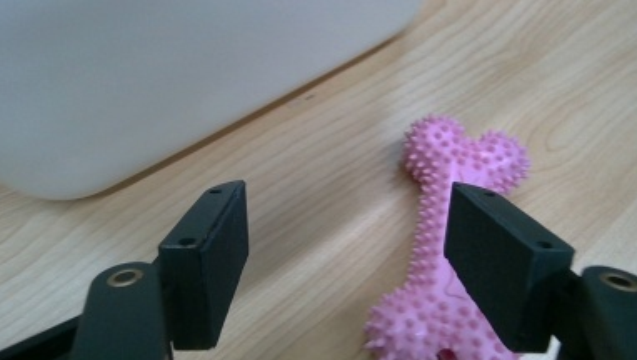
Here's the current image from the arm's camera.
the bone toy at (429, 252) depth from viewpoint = 15 cm
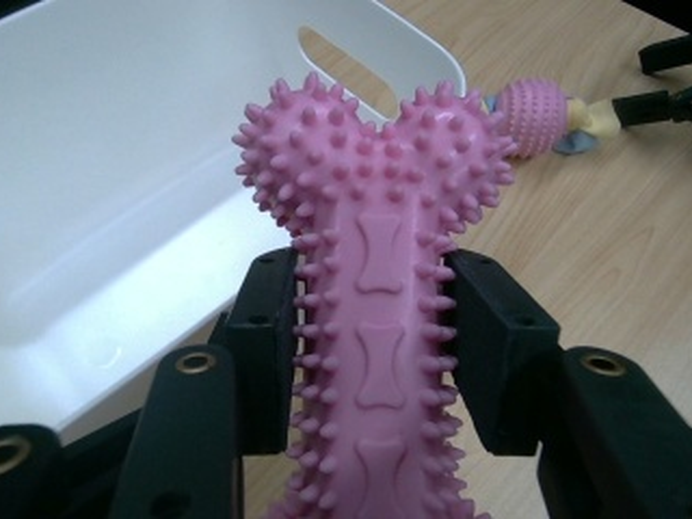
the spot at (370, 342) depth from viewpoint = 8 cm
